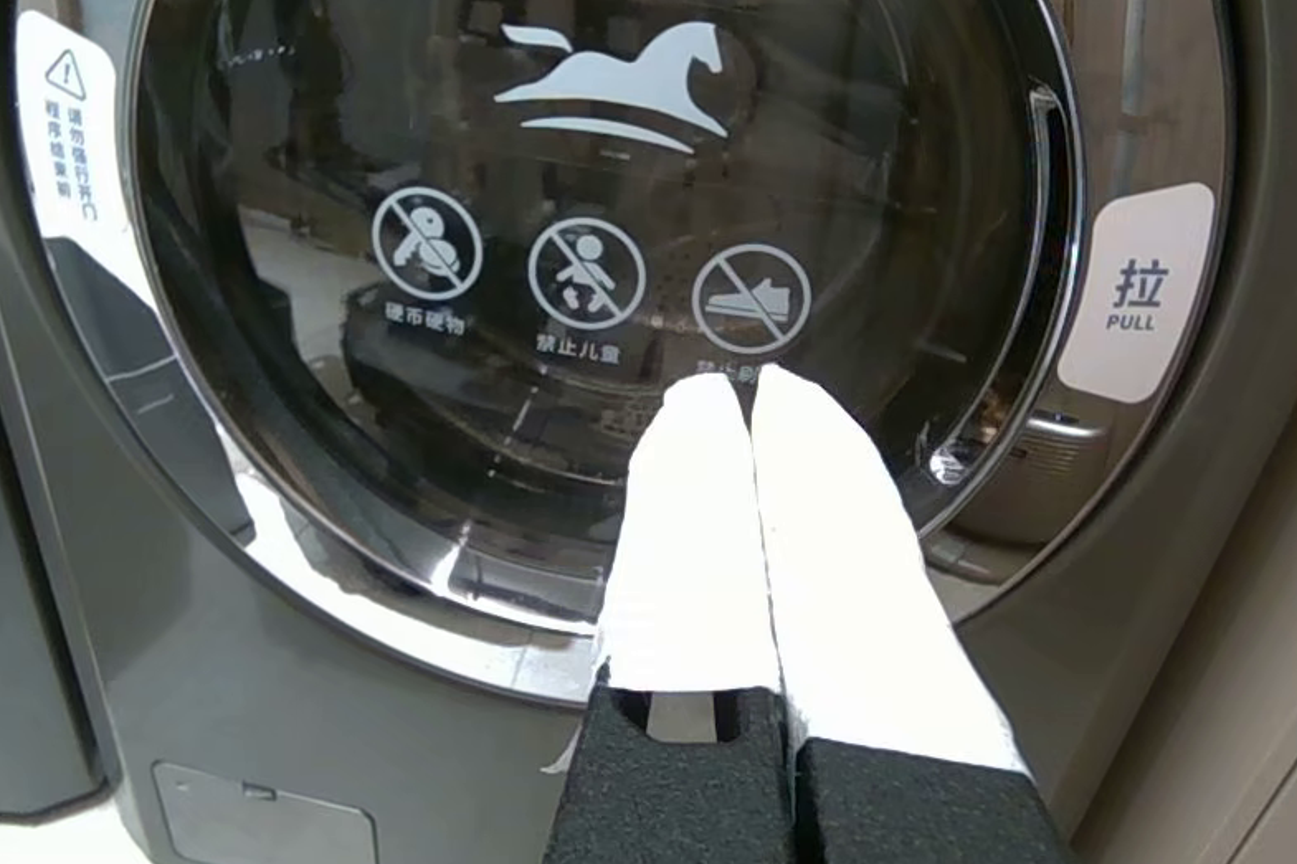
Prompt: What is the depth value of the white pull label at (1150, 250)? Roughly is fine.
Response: 0.45 m.

